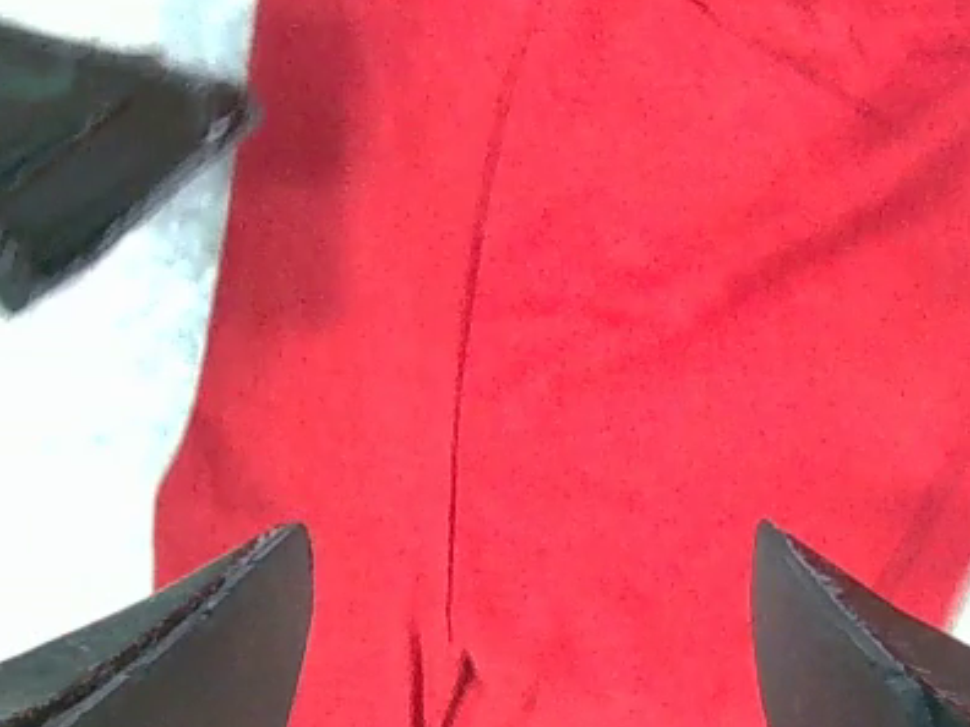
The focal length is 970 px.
- how much further does the gripper need to advance to be level with the red cloth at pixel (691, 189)
- Around 14.3 cm to go.
- teleop check: sideways distance from claw to the red cloth?
- About 4.1 cm right, I think.
